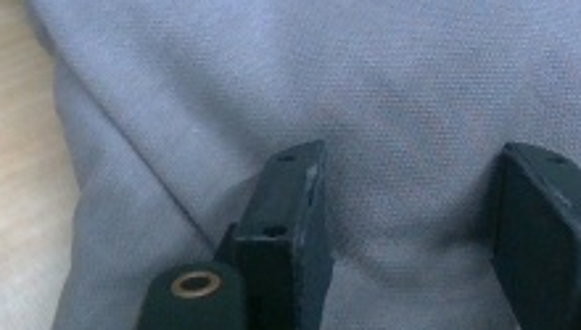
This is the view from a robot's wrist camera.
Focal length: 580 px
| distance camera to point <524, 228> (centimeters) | 8.2 |
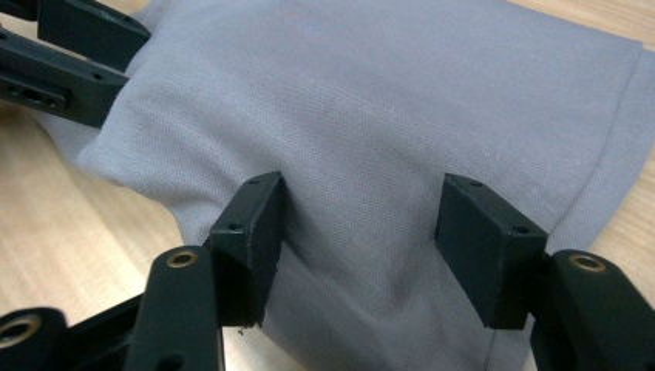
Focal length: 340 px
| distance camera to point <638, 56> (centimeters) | 14.0 |
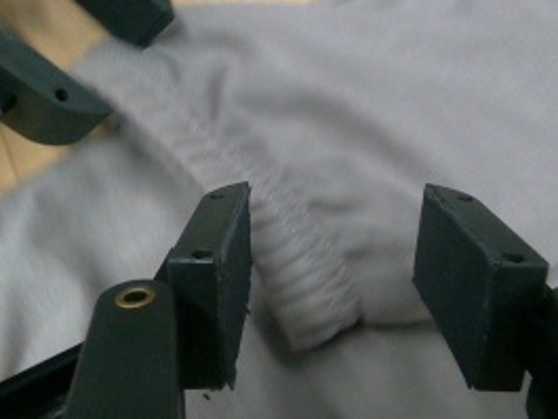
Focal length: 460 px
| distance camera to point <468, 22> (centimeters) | 17.9 |
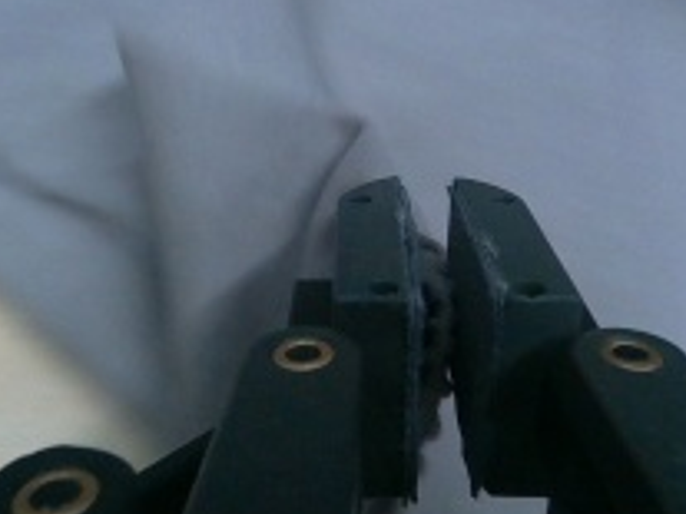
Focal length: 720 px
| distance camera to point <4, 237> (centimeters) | 16.0 |
